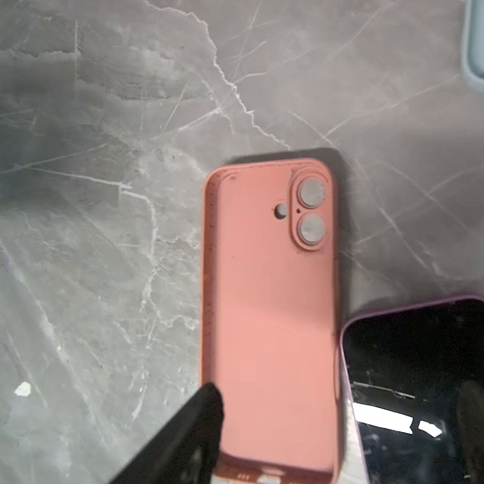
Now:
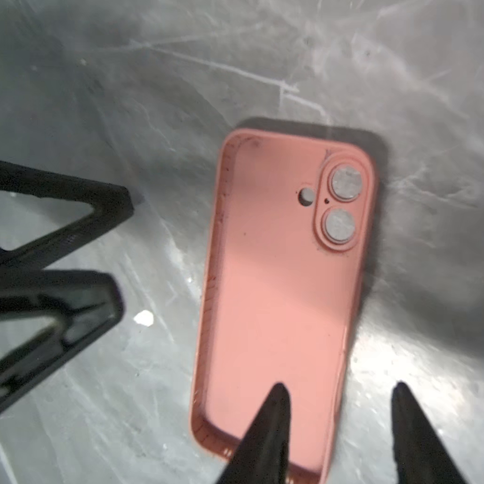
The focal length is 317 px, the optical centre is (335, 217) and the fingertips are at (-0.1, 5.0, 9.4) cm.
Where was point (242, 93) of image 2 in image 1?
[93, 194]
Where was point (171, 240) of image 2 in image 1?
[44, 316]
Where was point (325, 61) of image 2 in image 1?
[147, 165]
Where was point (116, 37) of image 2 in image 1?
[4, 163]
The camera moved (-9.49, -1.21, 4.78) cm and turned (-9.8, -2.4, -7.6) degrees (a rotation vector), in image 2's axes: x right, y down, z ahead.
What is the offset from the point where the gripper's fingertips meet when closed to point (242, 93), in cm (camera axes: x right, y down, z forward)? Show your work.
Match in image 1: (93, 194)
Lens distortion: small
With the camera's turn undone = (93, 194) rotated by (9.8, 2.4, 7.6) degrees = (114, 108)
Disparity in x = 114 - 242 = -128 px
Pixels from centre = 114 - 335 = -221 px
Depth = (focal length * move right - pixels from centre * move ahead) / disparity = (317 * (-9.49) - (-221) * 4.78) / (-128) = (-3008.33 - (-1056.38)) / (-128) = -1951.95 / (-128) = 15.2 cm
Right of the camera ≈ -4.5 cm
Down from the camera ≈ -5.6 cm
Offset = (right, down, depth) - fingertips = (-4.5, -5.6, 15.2) - (-0.1, 5.0, 9.4) = (-4.4, -10.6, 5.8) cm
Between the fingers? no
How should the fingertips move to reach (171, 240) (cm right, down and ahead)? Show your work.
Match in image 1: (44, 316)
Lens distortion: small
With the camera's turn undone = (44, 316) rotated by (9.8, 2.4, 7.6) degrees = (69, 221)
Disparity in x = 69 - 171 = -102 px
Pixels from centre = 69 - 335 = -266 px
Depth = (focal length * move right - pixels from centre * move ahead) / disparity = (317 * (-9.49) - (-266) * 4.78) / (-102) = (-3008.33 - (-1271.48)) / (-102) = -1736.85 / (-102) = 17.0 cm
Right of the camera ≈ -8.9 cm
Down from the camera ≈ 1.1 cm
Offset = (right, down, depth) - fingertips = (-8.9, 1.1, 17.0) - (-0.1, 5.0, 9.4) = (-8.8, -3.9, 7.6) cm
Between the fingers? no
